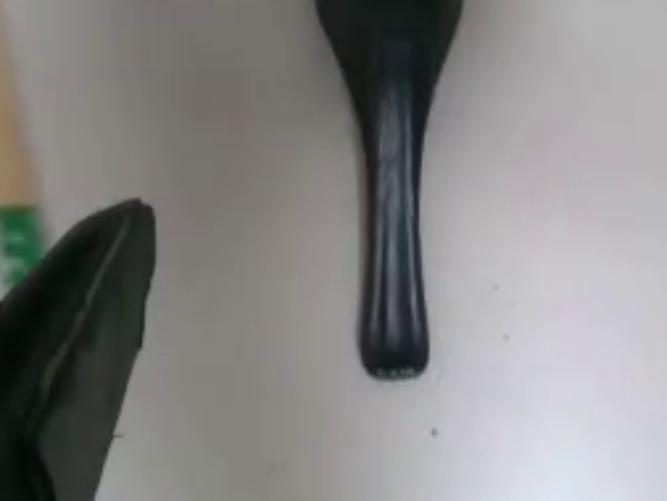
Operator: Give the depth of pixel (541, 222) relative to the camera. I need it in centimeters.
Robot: 27.5
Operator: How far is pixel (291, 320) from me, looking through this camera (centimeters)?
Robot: 28.7
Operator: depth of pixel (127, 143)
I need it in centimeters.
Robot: 28.7
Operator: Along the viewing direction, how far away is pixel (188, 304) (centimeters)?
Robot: 29.0
